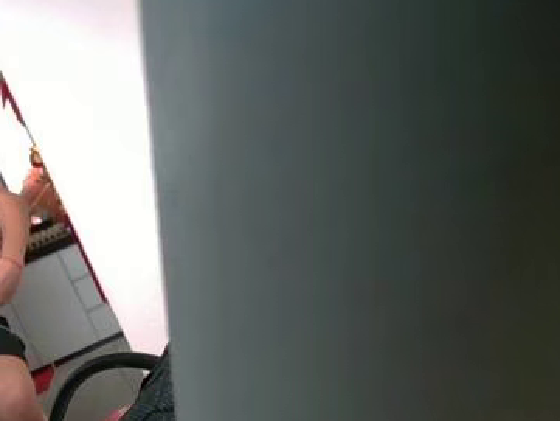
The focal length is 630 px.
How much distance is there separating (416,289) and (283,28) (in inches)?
0.78

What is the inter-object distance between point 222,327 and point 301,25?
2.5cm

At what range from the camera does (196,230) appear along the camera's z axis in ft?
0.17

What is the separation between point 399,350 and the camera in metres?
0.04

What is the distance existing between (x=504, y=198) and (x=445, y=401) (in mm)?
16

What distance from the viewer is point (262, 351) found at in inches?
1.97

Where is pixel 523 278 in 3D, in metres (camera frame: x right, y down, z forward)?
(0.017, 0.005, 0.043)

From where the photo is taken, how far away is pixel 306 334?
0.156 feet

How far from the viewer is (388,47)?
3.9 centimetres

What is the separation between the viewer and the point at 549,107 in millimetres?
39

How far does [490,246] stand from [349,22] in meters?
0.02

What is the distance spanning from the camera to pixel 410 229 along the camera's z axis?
4.2 centimetres

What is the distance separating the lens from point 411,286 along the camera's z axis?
0.04 meters

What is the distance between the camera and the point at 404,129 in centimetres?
4.0

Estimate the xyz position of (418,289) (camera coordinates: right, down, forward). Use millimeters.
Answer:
(10, 6, 44)

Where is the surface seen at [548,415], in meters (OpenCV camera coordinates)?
(0.020, 0.016, 0.047)
